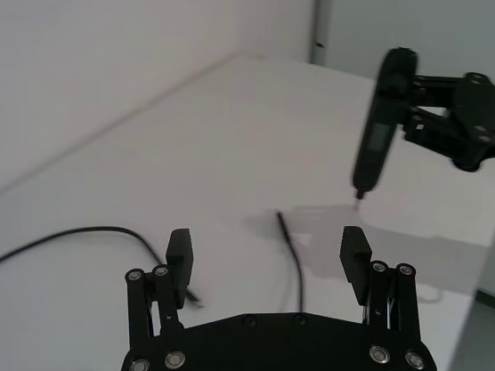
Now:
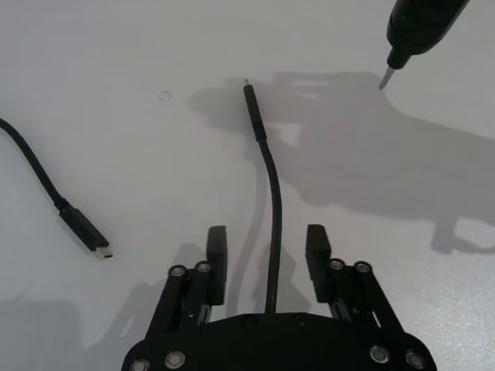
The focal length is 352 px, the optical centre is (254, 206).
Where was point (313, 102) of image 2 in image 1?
[317, 221]
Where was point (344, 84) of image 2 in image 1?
[334, 210]
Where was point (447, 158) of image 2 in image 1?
[401, 250]
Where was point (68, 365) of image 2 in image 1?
out of view
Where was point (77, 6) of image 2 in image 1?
[177, 174]
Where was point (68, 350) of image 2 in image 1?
hidden
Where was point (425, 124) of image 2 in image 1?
[386, 231]
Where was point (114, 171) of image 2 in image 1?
[203, 261]
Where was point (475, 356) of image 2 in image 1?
hidden
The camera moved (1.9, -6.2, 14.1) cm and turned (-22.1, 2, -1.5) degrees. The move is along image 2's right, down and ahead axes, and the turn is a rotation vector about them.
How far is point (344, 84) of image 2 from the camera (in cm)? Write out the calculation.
In image 1: (334, 210)
Lens distortion: small
With the camera's turn undone = (334, 210) rotated by (22.1, -2, 1.5) degrees = (328, 70)
Parallax in x = 328 - 344 = -16 px
Pixels from centre = 328 - 254 = 74 px
Depth = (focal length * move right - pixels from centre * move ahead) / parallax = (352 * 1.9 - 74 * 14.1) / (-16) = (668.8 - 1043.4) / (-16) = -374.6 / (-16) = 23.4 cm
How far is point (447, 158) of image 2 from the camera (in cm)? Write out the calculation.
In image 1: (401, 250)
Lens distortion: small
With the camera's turn undone = (401, 250) rotated by (22.1, -2, 1.5) degrees = (391, 116)
Parallax in x = 391 - 447 = -56 px
Pixels from centre = 391 - 254 = 137 px
Depth = (focal length * move right - pixels from centre * move ahead) / parallax = (352 * 1.9 - 137 * 14.1) / (-56) = (668.8 - 1931.7) / (-56) = -1262.9 / (-56) = 22.6 cm
